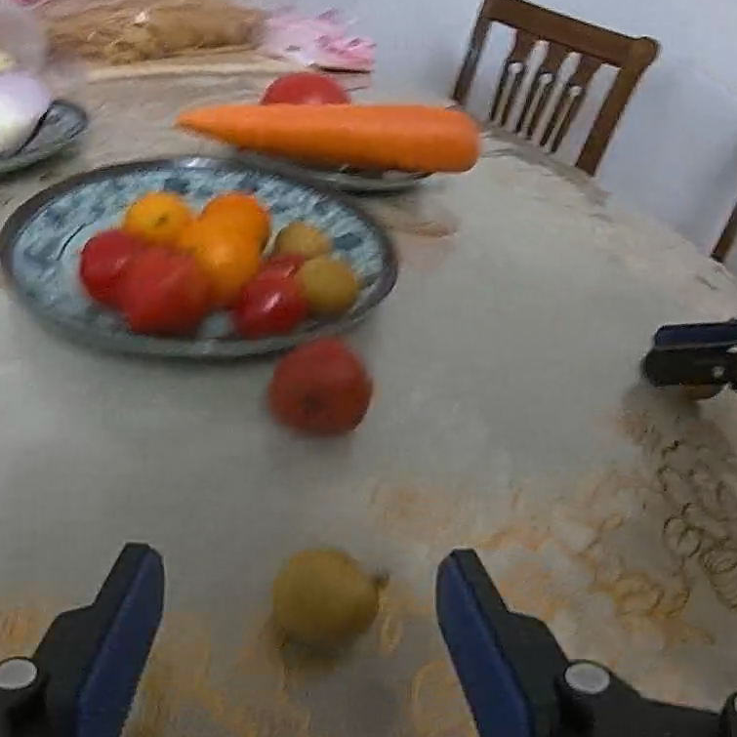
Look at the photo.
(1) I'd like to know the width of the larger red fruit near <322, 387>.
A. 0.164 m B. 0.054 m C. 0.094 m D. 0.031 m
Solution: D
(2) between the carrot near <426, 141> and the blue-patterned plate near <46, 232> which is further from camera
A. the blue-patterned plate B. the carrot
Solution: B
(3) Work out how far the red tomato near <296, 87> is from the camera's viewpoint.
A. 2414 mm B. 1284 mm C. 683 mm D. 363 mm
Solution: D
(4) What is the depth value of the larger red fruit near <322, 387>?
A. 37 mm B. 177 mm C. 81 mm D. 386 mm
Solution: B
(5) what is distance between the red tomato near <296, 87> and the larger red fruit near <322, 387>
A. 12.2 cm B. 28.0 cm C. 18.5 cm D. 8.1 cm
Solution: B
